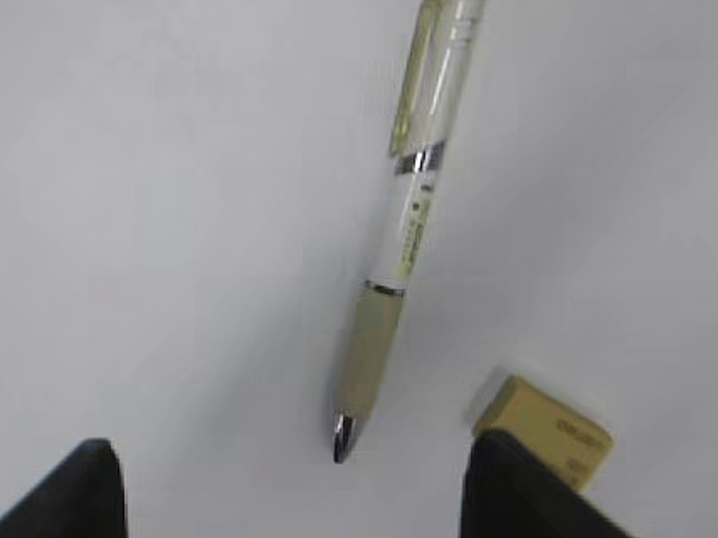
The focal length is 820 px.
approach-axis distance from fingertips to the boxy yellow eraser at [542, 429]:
9.3 cm.
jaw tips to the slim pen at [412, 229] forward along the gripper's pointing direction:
10.3 cm.
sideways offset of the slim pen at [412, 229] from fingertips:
Right: 3.1 cm.
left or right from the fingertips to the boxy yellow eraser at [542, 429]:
Right.
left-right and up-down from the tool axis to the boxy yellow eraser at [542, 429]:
Right: 6.8 cm, then down: 4.6 cm.
